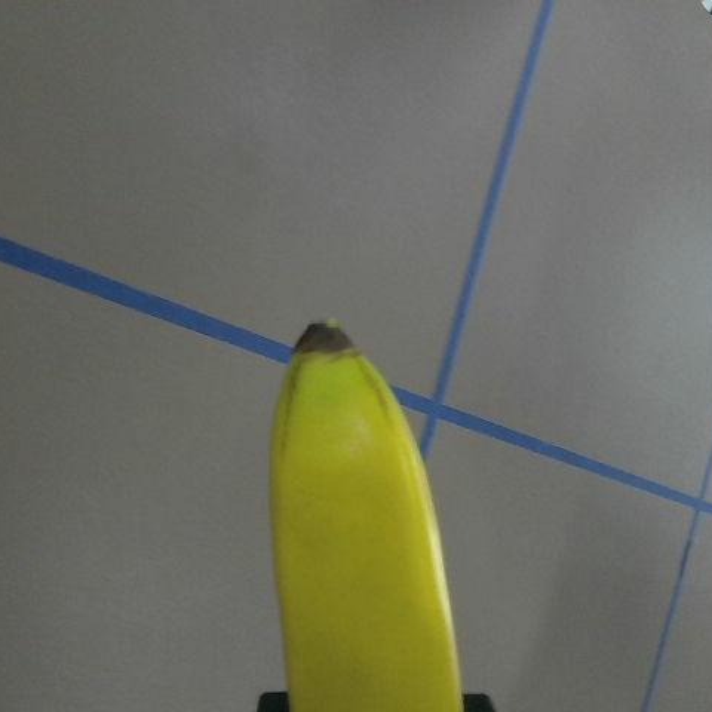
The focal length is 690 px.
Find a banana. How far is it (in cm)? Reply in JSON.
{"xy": [358, 549], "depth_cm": 13.7}
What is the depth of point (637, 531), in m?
0.567
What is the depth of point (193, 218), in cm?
33.7
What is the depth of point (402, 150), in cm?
40.2
